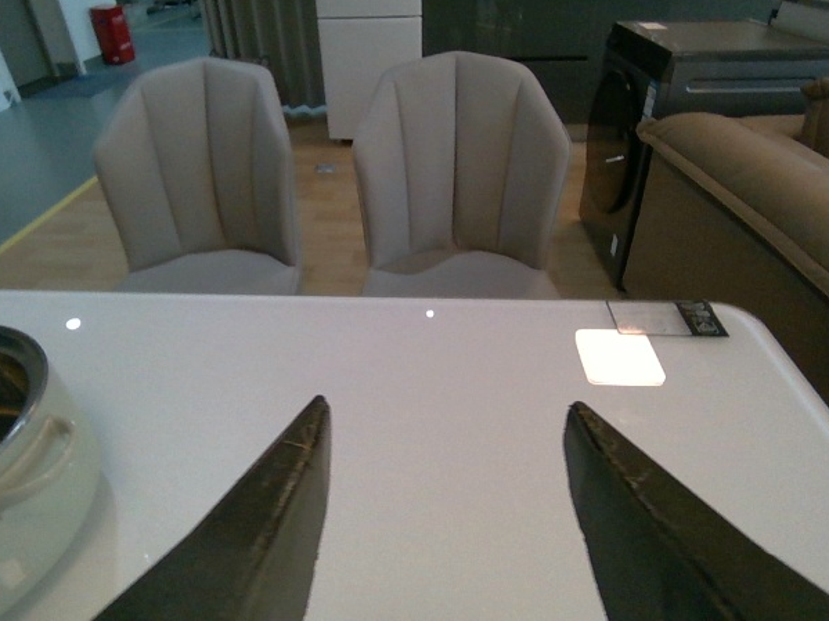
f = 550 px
**Based on the hand-eye camera, up or down to aim at the pot seen at (21, 476)?**
Down.

**Operator check: the pot seen at (21, 476) left or right of TCP?**
Left.

**Along the line the hand is pointing, how far ahead of the fingertips does the pot seen at (21, 476) lie? No need to be exact.**
18 cm.

